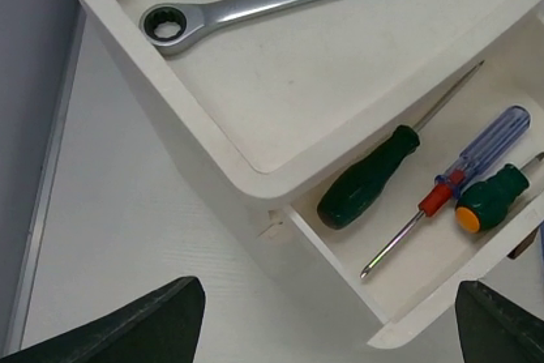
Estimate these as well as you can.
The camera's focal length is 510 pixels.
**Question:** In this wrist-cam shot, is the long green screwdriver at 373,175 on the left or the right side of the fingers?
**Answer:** Right.

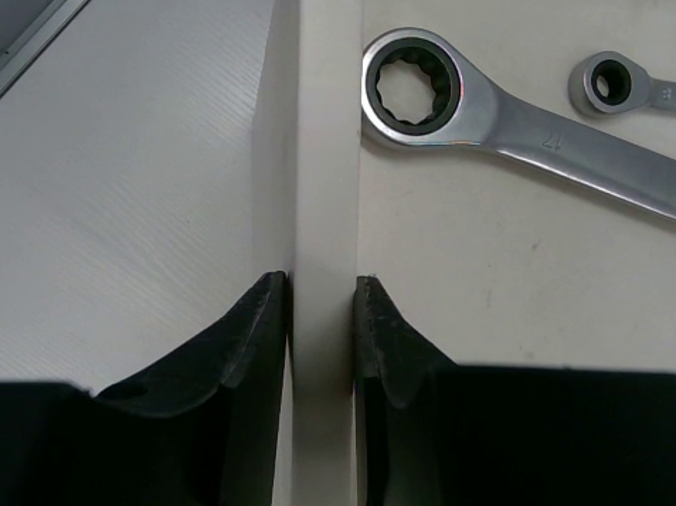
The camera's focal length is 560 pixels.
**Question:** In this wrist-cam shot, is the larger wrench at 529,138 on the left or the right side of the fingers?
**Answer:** Right.

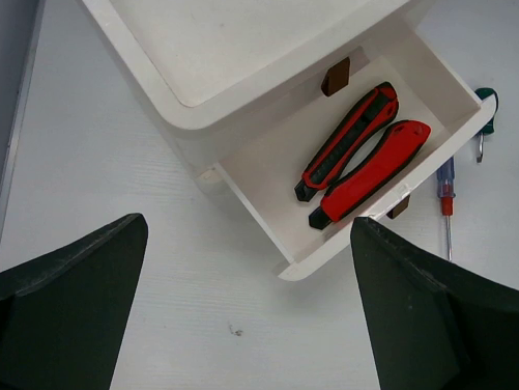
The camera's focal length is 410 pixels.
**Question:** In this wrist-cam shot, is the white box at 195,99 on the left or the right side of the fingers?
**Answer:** Left.

